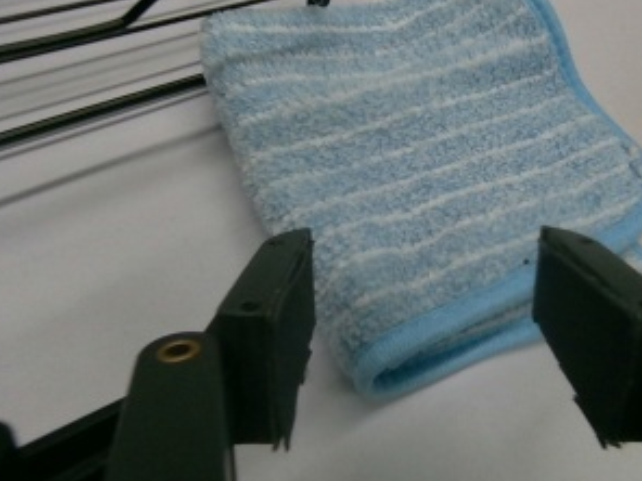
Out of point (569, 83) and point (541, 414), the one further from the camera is point (569, 83).
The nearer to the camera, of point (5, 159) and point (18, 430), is point (18, 430).
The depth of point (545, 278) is 9.1 centimetres.
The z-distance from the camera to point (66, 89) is 19.6 centimetres.
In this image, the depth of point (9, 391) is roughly 13.8 centimetres.
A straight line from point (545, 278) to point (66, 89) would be 19.1 centimetres long.
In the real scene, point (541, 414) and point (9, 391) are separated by 15.3 centimetres, point to point.
